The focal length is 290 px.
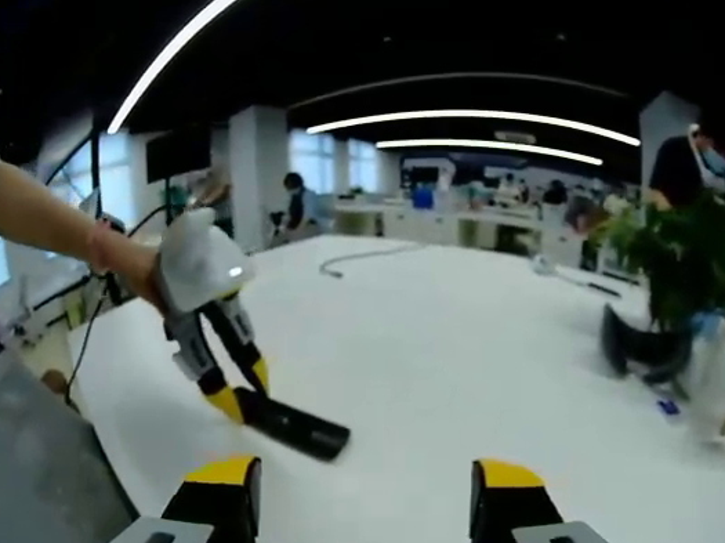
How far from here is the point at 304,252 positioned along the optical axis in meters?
1.055

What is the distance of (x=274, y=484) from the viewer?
0.186 m

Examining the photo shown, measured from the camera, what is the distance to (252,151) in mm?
3302

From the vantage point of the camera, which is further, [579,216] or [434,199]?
[434,199]

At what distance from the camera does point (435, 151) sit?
16.661 feet

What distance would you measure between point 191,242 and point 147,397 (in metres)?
0.251

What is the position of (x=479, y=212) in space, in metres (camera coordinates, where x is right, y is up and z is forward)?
(1.246, 0.672, 2.932)

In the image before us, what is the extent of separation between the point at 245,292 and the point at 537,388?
24.38 inches

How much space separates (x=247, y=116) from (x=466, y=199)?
292.0 centimetres

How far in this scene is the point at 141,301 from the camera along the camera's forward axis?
63.6cm

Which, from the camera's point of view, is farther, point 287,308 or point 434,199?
point 434,199

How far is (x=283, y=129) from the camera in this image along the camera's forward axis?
363.1cm

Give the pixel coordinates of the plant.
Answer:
(671,282)

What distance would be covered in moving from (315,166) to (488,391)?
4.994 meters

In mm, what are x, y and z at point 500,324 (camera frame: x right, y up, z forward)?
(242, -85, 465)

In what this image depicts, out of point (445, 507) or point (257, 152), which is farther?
point (257, 152)

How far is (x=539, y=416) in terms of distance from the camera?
24.7cm

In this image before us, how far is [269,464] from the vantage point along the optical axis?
0.207 meters
